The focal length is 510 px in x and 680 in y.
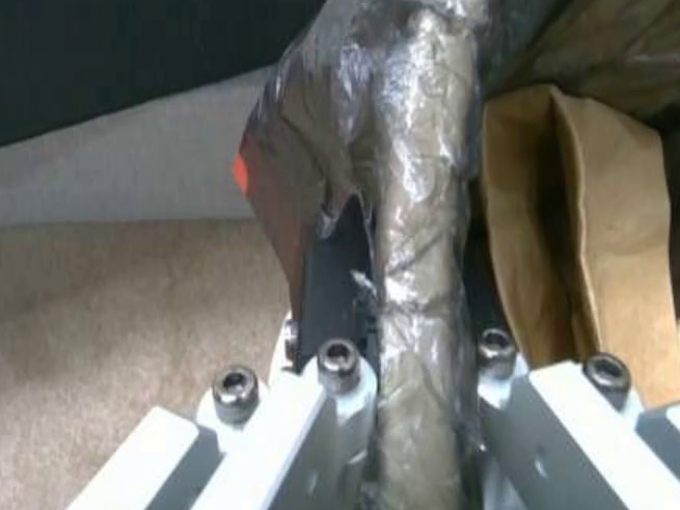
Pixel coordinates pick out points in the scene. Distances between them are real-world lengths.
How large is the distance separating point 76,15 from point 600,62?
312 millimetres

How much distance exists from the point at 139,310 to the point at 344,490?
20.60 inches

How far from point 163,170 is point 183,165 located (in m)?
0.023

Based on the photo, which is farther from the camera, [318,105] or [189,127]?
[189,127]

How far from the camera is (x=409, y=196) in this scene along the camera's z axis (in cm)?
9.9

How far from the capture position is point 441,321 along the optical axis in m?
0.094

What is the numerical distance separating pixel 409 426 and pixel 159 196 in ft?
1.639

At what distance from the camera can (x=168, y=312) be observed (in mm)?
561

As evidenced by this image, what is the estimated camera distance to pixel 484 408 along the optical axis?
0.095m

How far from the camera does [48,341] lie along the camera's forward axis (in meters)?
0.549

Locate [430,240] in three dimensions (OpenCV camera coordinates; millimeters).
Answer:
(17, -2, 97)

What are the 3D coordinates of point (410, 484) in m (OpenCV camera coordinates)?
(0.012, 0.030, 0.089)

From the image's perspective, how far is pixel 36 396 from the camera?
1.738ft

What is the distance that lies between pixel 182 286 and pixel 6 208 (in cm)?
20.9

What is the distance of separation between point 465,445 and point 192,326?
0.502 meters

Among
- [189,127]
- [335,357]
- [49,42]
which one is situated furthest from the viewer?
[189,127]

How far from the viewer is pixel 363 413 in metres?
0.089

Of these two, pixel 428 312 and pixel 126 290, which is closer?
pixel 428 312

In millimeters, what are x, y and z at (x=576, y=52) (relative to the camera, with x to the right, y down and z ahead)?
(90, -58, 194)

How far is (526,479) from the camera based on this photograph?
0.291ft

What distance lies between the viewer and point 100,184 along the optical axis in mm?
520

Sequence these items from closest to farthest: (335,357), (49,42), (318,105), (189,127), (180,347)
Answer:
(335,357) → (318,105) → (49,42) → (189,127) → (180,347)

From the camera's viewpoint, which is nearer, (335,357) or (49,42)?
(335,357)
